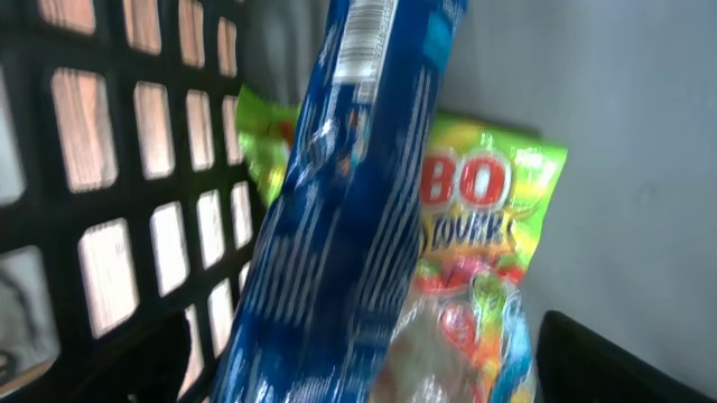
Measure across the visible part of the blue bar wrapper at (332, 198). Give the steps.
Actual size: about 5.0 cm
Endpoints: (283, 184), (419, 225)
Apparent size = sqrt((419 - 283)^2 + (225 - 184)^2) = 142 px
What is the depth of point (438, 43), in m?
0.133
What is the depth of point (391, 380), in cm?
15.1
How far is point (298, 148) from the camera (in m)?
0.124
